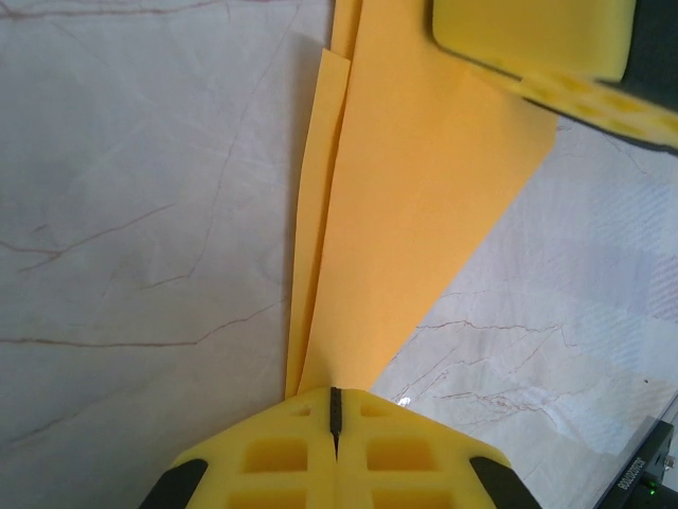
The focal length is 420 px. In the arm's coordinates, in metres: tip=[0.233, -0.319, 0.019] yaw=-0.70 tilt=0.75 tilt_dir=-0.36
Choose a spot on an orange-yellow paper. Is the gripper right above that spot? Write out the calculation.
Orange-yellow paper: at (441, 148)
Spot straight below the gripper: (327, 407)
Gap right in the image ≈ 0.035 m
Gap up in the image ≈ 0.057 m
Image right, in the arm's axes = (cos(yaw), sin(yaw)) = (cos(-0.70), sin(-0.70)) = (0.765, -0.644)
Image up, in the arm's axes = (-sin(yaw), cos(yaw)) = (0.644, 0.765)
Move = gap right × image right + gap up × image up = 0.035 × (0.765, -0.644) + 0.057 × (0.644, 0.765) = (0.063, 0.021) m
New position = tip + move = (0.233, -0.319) + (0.063, 0.021) = (0.296, -0.298) m
Length of the move = √(0.063² + 0.021²) = 0.066 m
Lined up (within 0.02 m)? 0.066 ≥ 0.02, so no
